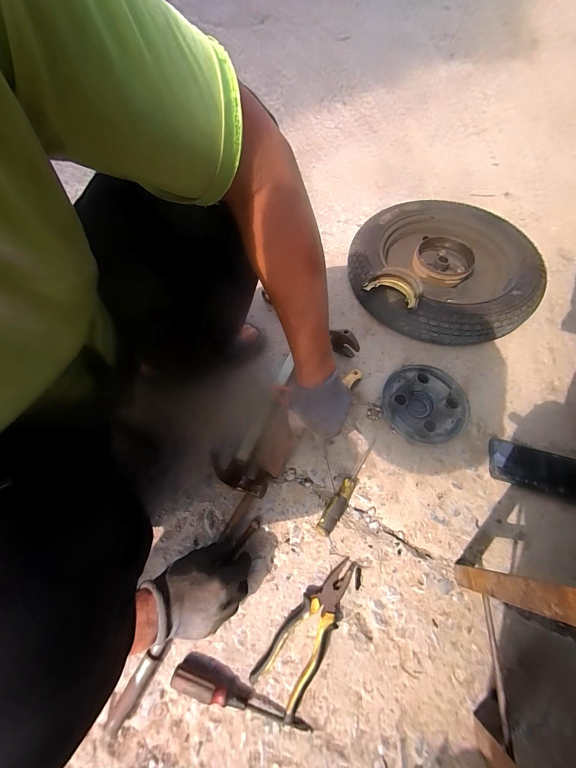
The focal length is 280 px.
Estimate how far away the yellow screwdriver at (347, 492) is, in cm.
49.2
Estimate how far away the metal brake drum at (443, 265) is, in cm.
69.8
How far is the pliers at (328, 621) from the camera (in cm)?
40.8
